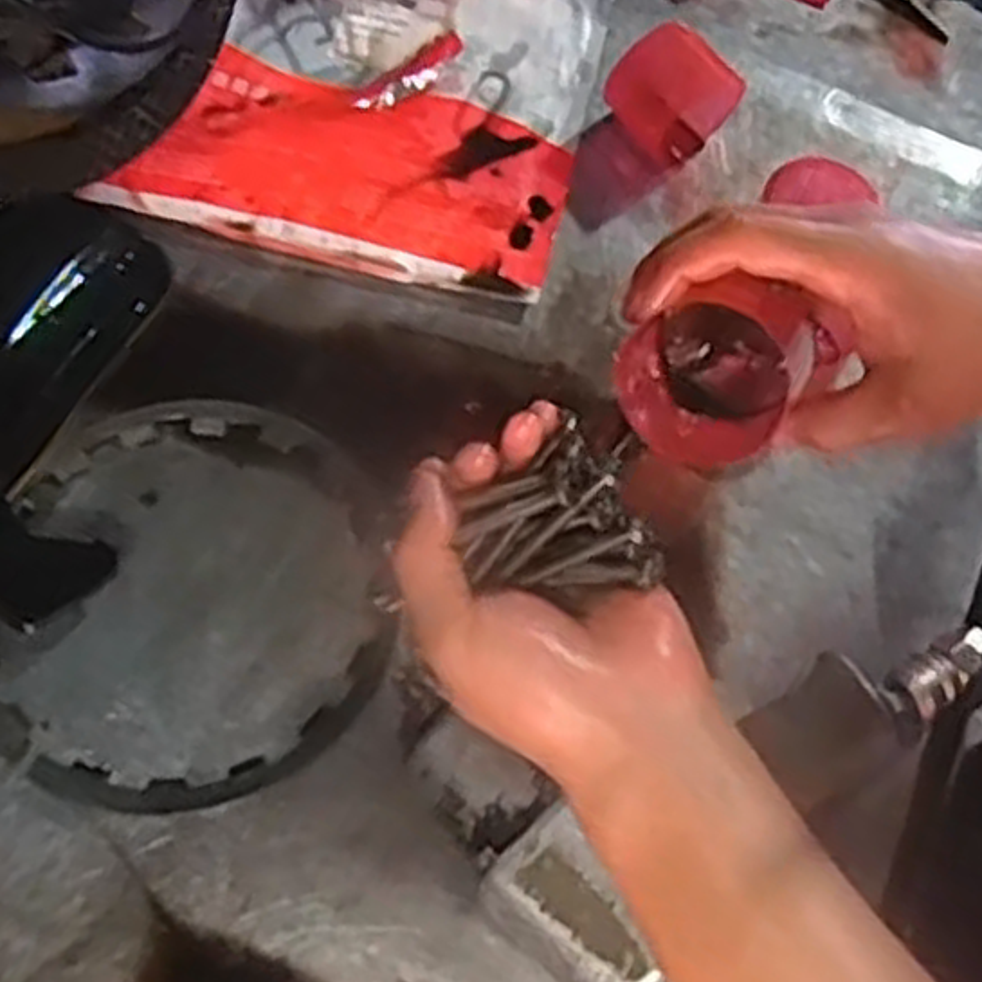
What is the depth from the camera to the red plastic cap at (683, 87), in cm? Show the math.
Opposite edges: (715, 50), (629, 142)
True size parallel to the image plane ~ 7.1 cm
Apparent size = sqrt((715 - 629)**2 + (142 - 50)**2) = 126 px
Focal length ~ 1240 px
Depth = focal length * true size / apparent size = 1240 * 7.1 / 126 = 69.9 cm
